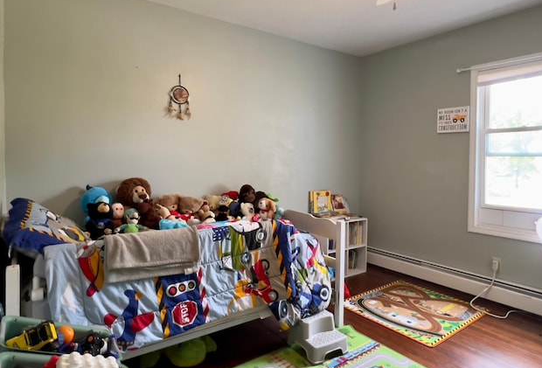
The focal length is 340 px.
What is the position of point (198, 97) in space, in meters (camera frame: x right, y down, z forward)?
(-0.60, -0.71, 2.81)

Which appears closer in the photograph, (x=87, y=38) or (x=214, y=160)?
(x=87, y=38)

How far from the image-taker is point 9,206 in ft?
7.23

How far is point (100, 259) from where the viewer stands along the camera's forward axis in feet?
5.37

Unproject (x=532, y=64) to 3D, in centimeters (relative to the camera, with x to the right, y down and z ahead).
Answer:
(203, -93, 264)

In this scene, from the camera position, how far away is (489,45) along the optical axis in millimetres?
2887

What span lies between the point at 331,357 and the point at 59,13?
2792 millimetres

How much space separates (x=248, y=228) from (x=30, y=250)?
1096mm

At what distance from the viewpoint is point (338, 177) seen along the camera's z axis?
3847mm

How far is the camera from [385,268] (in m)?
3.73

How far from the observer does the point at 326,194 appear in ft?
12.2

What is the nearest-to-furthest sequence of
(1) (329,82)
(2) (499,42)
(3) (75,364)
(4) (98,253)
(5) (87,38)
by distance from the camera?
(3) (75,364)
(4) (98,253)
(5) (87,38)
(2) (499,42)
(1) (329,82)

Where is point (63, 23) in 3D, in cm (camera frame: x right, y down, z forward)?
(-137, -106, 226)

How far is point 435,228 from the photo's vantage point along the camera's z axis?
3.33 m

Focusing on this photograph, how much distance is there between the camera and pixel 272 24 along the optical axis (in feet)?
9.79

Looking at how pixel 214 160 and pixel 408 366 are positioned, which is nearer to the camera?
pixel 408 366

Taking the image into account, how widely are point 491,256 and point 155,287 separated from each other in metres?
2.76

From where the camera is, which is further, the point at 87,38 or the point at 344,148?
the point at 344,148

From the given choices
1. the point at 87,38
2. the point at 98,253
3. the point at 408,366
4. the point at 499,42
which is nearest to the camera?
the point at 98,253

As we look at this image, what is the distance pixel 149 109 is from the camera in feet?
8.55

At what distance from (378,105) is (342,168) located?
2.65 feet

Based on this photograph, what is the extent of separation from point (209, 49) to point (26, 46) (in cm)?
126

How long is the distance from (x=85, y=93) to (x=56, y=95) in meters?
0.17
